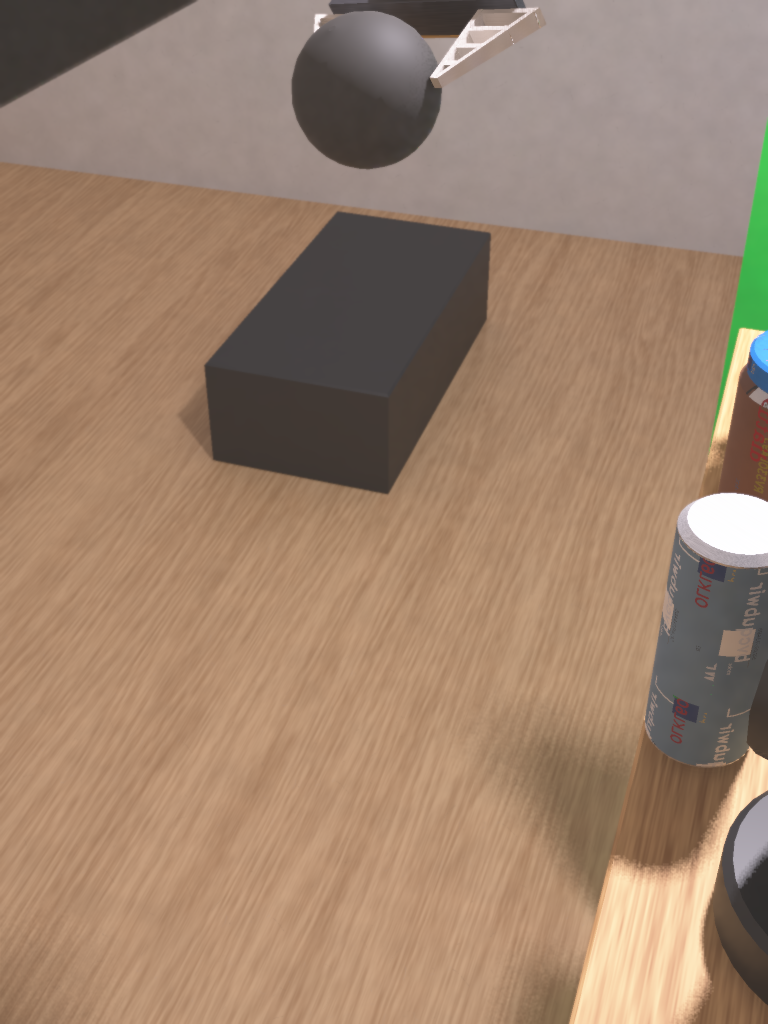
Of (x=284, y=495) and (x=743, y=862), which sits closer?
(x=743, y=862)

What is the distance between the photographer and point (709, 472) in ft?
2.810

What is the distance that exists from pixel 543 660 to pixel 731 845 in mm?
1490

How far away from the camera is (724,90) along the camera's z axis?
297.0cm

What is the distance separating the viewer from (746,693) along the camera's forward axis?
0.622m

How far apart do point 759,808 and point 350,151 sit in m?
0.359

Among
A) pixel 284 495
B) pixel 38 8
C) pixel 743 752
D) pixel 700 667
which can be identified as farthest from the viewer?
pixel 284 495

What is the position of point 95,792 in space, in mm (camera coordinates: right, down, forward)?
(-400, 389, 1846)

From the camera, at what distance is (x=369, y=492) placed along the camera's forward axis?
7.917 feet

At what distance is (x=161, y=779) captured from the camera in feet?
6.119

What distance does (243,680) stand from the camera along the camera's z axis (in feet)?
6.639

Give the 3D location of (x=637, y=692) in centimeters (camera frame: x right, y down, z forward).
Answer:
(38.1, 27.2, 200.2)

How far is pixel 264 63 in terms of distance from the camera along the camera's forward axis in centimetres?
325.8

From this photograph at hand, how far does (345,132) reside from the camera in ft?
2.074

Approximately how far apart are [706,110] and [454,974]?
2124 mm

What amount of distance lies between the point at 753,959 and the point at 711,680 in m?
0.127

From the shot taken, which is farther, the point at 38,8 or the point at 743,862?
the point at 743,862
